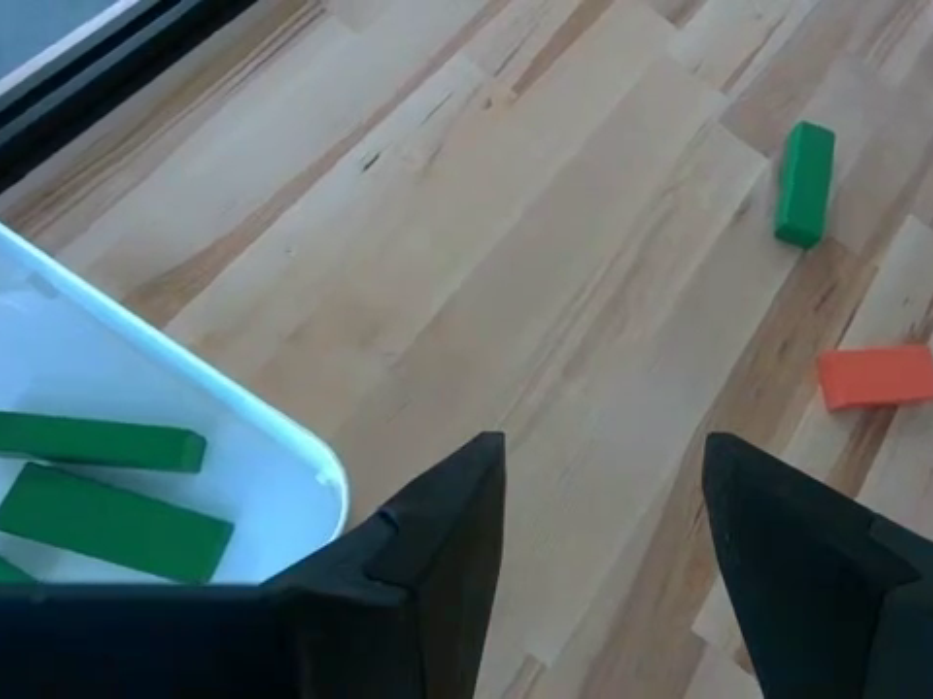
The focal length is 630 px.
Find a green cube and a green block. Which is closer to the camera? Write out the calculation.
Green cube: at (811, 142), depth ≈ 36.7 cm
Green block: at (63, 511), depth ≈ 23.4 cm
Comparison: 23.4 < 36.7
Answer: green block
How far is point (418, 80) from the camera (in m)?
0.342
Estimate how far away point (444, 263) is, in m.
0.312
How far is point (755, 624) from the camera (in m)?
0.088
